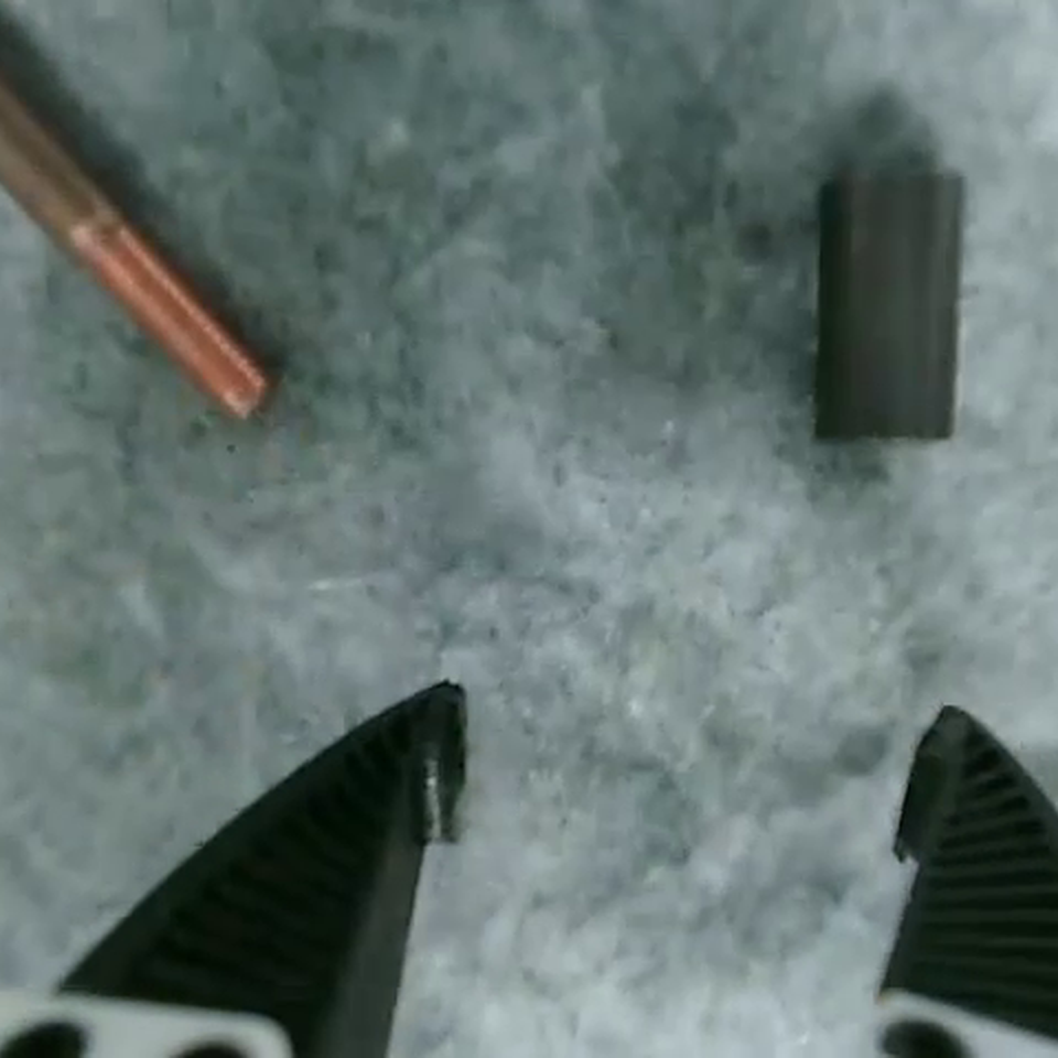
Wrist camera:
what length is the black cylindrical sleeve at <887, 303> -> 3.3 cm
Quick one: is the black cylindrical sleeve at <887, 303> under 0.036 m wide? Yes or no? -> Yes
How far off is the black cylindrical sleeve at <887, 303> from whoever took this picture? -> 12.5 cm
